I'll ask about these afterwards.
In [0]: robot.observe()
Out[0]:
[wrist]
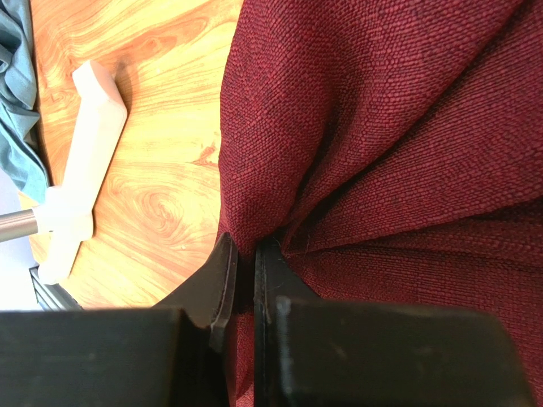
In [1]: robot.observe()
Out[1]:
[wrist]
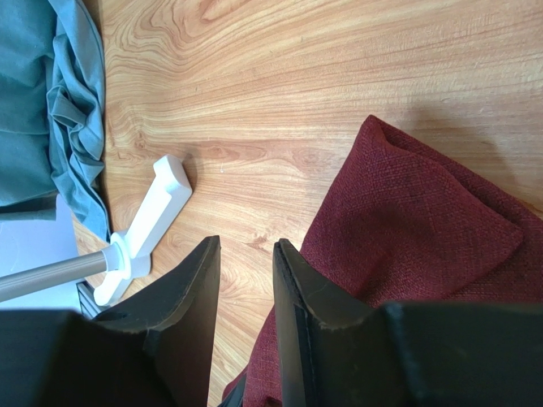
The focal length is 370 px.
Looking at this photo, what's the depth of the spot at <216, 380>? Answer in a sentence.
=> I'd say 13.5 inches.
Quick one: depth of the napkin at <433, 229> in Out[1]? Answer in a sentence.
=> I'd estimate 4.8 inches.
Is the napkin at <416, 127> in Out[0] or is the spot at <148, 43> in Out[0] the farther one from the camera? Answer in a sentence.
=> The spot at <148, 43> in Out[0] is further.
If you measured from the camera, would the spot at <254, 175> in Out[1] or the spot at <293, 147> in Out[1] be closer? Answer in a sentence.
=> That's the spot at <293, 147> in Out[1].
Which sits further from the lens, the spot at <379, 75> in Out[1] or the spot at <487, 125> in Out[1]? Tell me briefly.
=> Looks like the spot at <379, 75> in Out[1].
